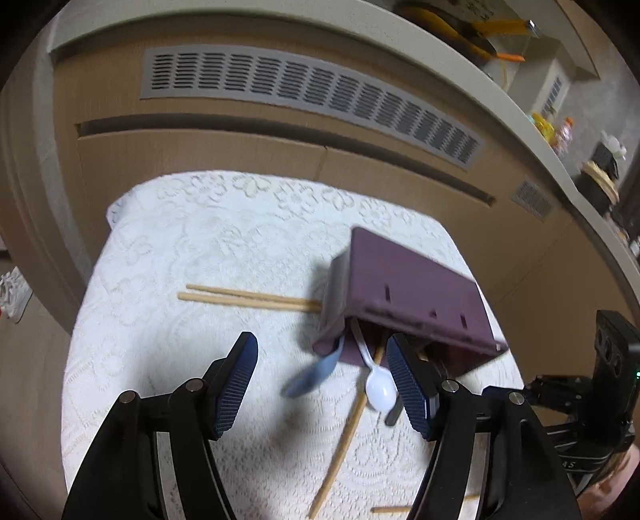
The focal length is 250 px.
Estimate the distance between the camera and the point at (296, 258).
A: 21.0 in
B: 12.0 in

B

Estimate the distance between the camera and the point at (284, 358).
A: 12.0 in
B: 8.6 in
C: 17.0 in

B

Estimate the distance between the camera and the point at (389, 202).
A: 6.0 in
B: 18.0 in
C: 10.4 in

B

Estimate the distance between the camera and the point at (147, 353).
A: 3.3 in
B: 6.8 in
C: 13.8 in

B

